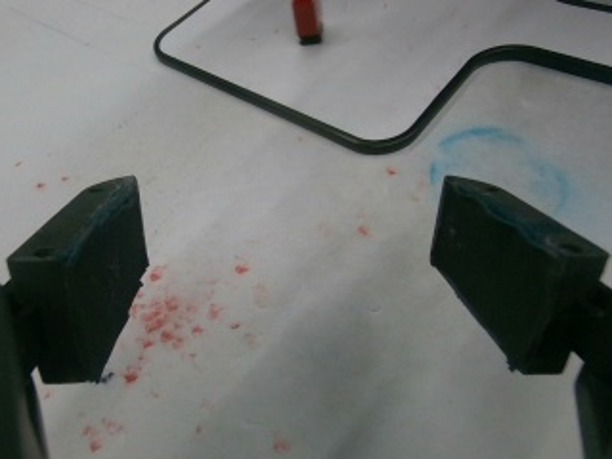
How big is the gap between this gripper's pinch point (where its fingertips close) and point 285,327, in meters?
0.046

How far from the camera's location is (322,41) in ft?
0.686

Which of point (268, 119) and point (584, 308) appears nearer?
point (584, 308)

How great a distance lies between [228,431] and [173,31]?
8.40 inches

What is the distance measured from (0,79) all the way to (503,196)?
0.280 metres

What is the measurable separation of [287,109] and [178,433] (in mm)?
134

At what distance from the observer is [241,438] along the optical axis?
118mm

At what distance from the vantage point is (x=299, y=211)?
159 millimetres

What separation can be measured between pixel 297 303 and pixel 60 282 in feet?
0.274

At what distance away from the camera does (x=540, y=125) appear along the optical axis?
17.0 centimetres

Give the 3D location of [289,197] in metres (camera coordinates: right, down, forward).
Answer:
(-0.007, -0.012, 0.163)

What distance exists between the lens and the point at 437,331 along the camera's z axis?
5.14 inches

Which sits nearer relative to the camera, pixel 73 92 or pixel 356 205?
pixel 356 205

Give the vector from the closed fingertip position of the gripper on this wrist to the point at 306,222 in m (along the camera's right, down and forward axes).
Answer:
(0.005, 0.002, 0.048)

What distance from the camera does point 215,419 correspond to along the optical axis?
0.399ft

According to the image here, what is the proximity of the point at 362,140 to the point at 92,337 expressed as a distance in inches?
4.99

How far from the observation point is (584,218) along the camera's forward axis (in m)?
0.146

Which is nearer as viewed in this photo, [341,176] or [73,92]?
[341,176]

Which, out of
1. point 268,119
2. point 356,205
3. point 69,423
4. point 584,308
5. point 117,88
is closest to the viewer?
point 584,308

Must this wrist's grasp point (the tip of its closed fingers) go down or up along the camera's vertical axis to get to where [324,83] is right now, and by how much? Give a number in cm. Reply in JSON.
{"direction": "up", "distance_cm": 6.3}

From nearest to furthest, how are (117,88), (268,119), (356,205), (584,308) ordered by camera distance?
(584,308), (356,205), (268,119), (117,88)

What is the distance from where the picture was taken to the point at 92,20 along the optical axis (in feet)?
0.847

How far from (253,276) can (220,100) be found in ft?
0.322

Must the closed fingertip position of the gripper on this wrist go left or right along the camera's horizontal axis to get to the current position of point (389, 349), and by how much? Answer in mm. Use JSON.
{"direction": "right", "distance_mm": 30}

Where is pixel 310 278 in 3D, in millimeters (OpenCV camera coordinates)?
(1, 17, 144)

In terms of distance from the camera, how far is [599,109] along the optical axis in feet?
0.560

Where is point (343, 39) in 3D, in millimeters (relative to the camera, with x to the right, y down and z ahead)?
(18, -94, 208)
